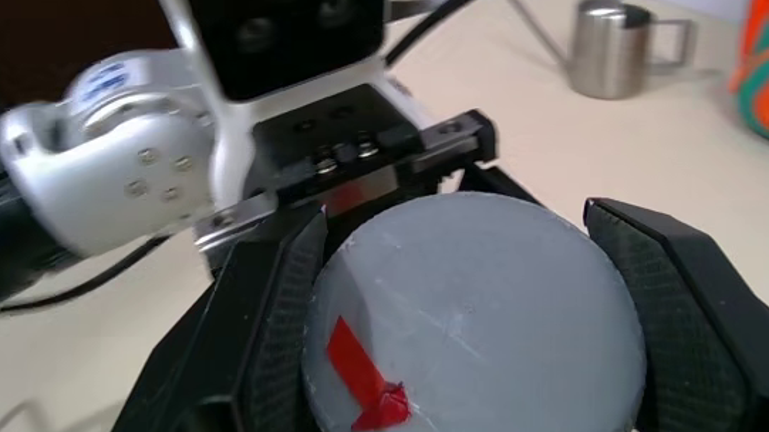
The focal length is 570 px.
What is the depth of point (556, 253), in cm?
9.0
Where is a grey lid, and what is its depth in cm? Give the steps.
Position in the image: (481, 301)
Opposite edges: (307, 324), (644, 366)
Size in the image = sqrt((644 - 307)^2 + (366 - 324)^2) = 340 px
Physical size ≈ 4.8 cm
Distance from the camera = focal length * physical size / size in the image = 570 * 4.8 / 340 = 8.0 cm
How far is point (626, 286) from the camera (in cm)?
8.8
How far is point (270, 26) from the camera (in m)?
0.121
